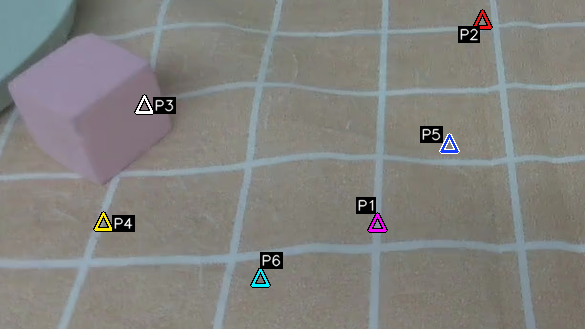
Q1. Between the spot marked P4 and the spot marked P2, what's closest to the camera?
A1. spot marked P4

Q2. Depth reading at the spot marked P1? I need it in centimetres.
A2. 29.3

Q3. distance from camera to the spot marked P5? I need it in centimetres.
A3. 31.5

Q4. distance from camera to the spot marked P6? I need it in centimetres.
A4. 28.6

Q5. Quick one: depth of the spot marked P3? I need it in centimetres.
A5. 32.4

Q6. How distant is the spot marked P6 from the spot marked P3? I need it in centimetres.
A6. 8.2

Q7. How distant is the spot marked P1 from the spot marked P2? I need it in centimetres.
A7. 11.9

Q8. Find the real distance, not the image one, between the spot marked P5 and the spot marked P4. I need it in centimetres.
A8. 12.4

